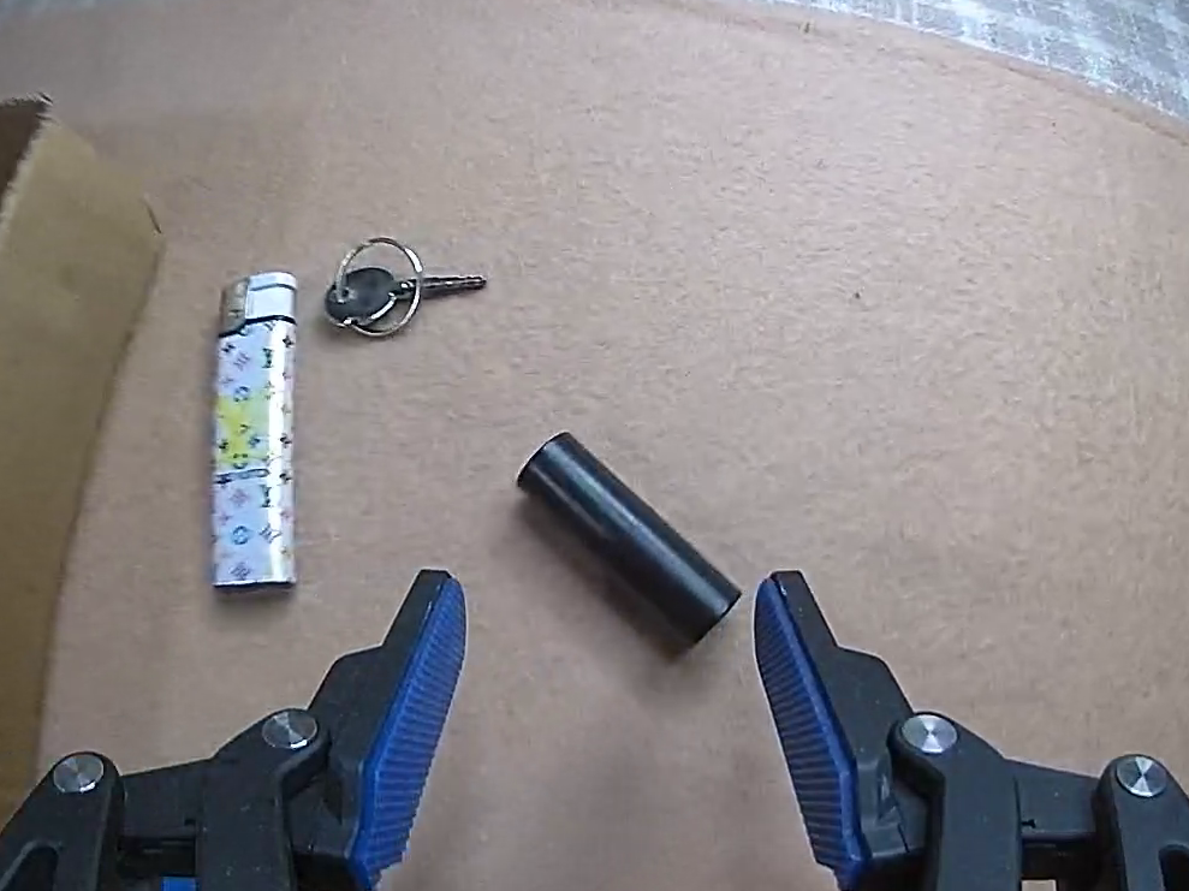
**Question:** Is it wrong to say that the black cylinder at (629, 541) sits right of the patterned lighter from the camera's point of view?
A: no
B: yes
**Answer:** A

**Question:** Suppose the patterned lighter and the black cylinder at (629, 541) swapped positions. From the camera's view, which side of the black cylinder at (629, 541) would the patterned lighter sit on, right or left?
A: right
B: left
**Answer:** A

